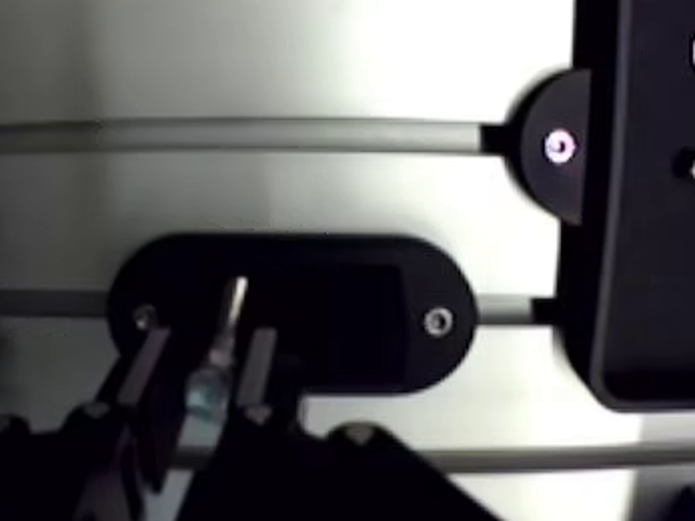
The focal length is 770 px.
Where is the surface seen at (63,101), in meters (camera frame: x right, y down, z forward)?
(-0.080, -0.045, 0.204)

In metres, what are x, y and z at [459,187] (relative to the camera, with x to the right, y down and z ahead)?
(0.031, -0.020, 0.213)

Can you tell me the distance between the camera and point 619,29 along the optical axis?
7.20 inches

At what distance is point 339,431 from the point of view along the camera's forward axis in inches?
5.17

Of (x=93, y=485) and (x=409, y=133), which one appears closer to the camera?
(x=93, y=485)

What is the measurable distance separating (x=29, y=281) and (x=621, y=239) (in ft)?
0.575

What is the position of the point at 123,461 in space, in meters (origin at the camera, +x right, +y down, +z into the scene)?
(-0.040, 0.036, 0.130)

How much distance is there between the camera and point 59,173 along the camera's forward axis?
0.209 meters

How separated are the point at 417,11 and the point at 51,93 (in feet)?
0.344

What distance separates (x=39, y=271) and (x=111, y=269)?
0.075 feet

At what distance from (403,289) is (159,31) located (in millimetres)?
98

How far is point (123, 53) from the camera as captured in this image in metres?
0.201

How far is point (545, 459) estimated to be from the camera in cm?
24.1

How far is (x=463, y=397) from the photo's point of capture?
0.746 ft

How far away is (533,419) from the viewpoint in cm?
22.9

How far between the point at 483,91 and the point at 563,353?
0.268ft

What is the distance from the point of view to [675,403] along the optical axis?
21.0 cm

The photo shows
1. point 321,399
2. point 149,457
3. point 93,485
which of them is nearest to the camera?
point 93,485

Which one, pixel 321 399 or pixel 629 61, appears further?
pixel 321 399

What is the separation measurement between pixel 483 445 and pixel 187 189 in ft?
0.387

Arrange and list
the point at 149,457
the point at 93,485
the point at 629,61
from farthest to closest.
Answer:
the point at 629,61
the point at 149,457
the point at 93,485

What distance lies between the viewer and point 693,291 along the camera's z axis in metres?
0.218

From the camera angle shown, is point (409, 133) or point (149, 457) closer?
point (149, 457)
